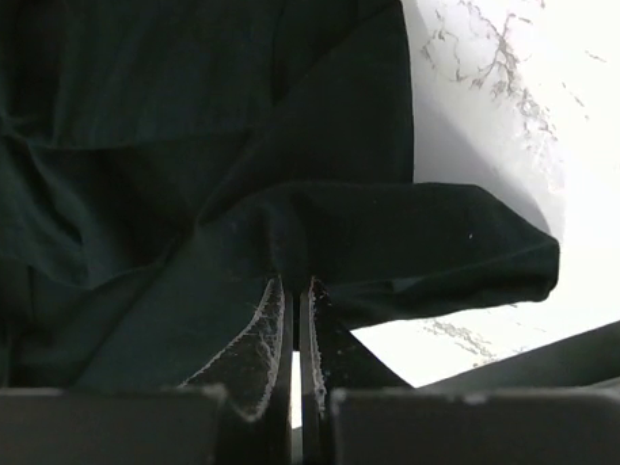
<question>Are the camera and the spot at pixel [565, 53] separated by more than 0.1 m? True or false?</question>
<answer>True.</answer>
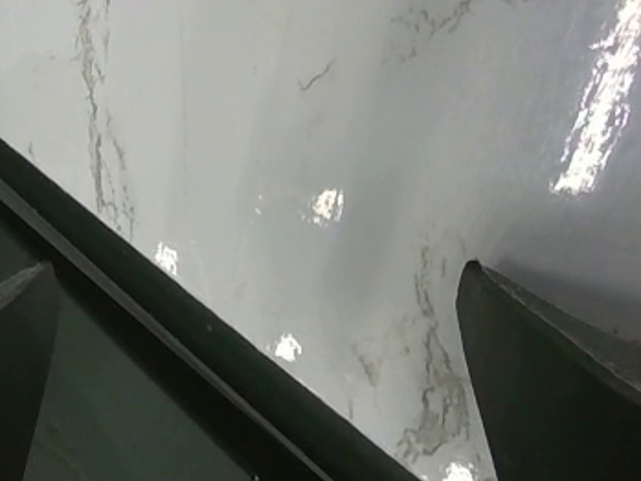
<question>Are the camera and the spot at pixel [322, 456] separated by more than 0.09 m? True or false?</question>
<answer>True.</answer>
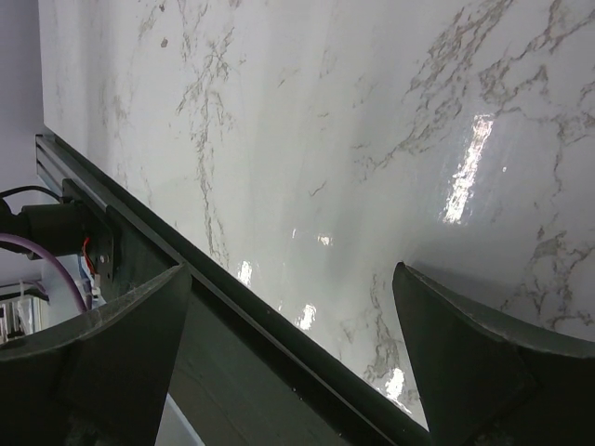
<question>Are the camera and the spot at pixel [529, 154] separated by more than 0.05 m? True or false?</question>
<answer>True.</answer>
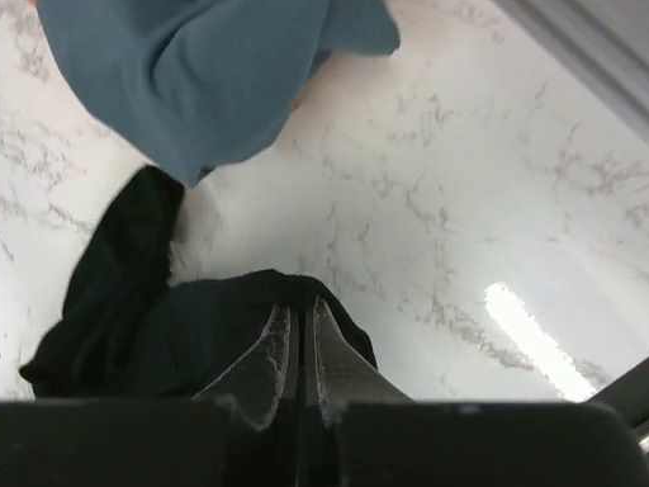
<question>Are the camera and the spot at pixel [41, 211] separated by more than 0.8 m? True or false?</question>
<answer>False.</answer>
